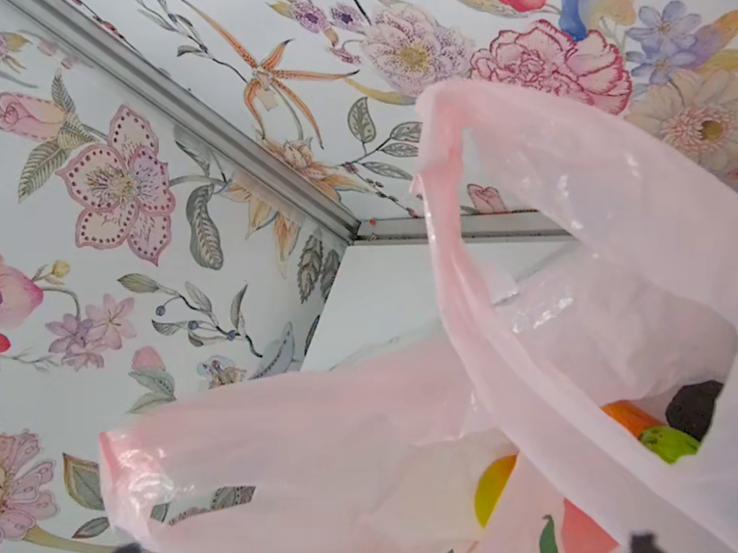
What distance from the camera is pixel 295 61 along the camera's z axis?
0.648 meters

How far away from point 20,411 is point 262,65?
44.1 cm

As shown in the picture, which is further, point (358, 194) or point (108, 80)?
point (358, 194)

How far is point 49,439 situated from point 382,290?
0.415 m

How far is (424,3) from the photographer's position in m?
0.507

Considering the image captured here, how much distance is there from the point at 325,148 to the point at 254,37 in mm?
189

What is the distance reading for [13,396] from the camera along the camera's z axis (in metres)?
0.725

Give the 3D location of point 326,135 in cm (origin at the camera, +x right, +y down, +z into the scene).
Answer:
(-5.0, -16.1, 76.4)

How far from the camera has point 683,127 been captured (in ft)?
1.700

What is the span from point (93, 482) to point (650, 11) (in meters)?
0.735

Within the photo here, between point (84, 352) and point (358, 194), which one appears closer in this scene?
point (84, 352)

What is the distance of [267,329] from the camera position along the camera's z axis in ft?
2.997

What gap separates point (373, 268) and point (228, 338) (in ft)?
0.697

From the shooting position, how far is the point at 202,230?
85.0cm

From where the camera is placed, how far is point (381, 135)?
28.14 inches

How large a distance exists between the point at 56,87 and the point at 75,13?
8.1 cm

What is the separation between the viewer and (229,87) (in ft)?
2.453

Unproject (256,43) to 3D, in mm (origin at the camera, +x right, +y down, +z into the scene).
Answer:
(-115, -224, 647)

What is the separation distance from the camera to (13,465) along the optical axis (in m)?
0.728

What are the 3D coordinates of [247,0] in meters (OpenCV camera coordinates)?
(-0.113, -0.243, 0.591)
